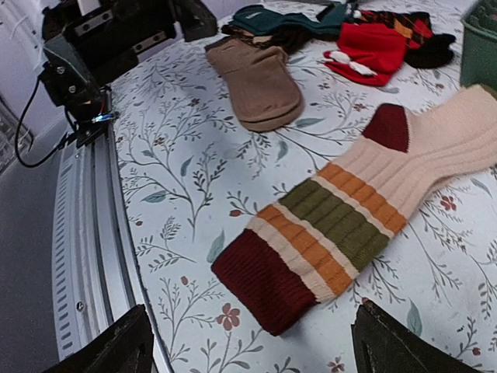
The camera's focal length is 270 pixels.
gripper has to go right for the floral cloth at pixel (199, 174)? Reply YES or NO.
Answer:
NO
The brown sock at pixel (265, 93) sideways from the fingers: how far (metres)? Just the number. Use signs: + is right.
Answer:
+0.018
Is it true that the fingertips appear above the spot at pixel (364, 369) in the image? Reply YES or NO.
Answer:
YES
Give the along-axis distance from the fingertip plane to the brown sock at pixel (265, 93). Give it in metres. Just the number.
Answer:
0.255
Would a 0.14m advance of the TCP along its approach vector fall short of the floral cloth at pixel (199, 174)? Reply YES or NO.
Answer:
YES
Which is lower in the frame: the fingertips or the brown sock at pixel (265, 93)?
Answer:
the fingertips
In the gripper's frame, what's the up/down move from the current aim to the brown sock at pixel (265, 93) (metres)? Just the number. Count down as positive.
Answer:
-0.057
